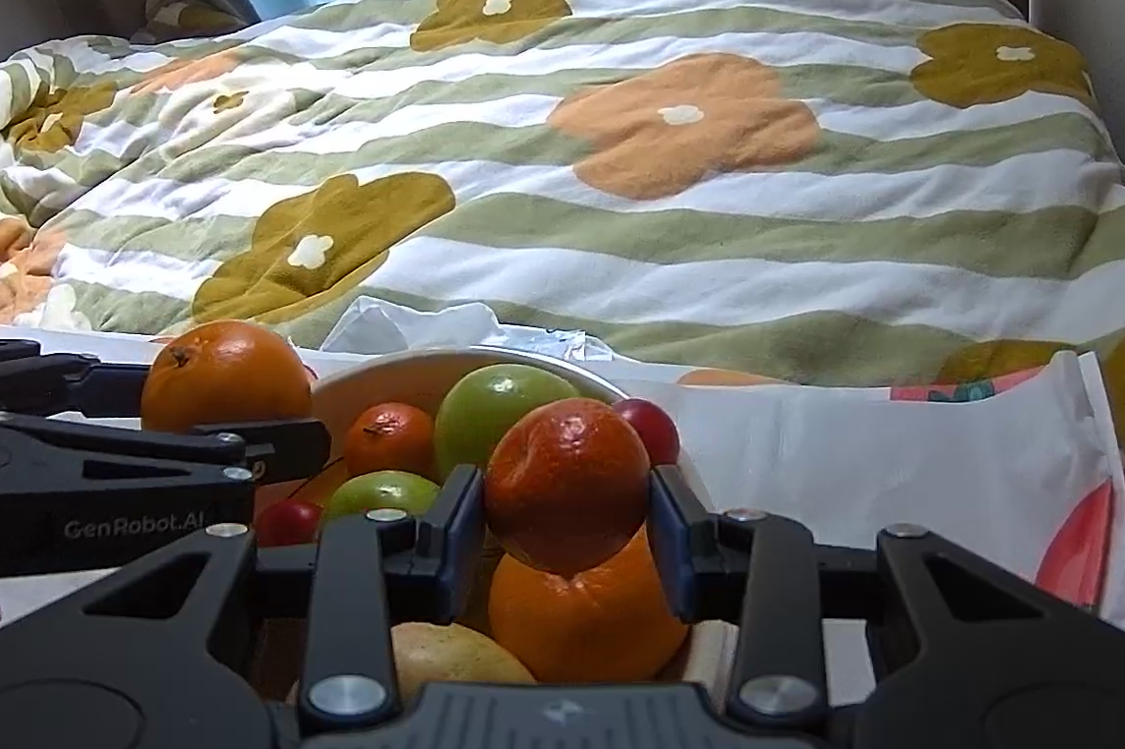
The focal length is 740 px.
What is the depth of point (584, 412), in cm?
13.6
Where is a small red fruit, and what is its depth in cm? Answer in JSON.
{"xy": [668, 434], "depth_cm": 19.9}
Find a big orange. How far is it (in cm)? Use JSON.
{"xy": [225, 373], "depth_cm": 20.6}
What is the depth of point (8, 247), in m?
0.925
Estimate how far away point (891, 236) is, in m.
0.569
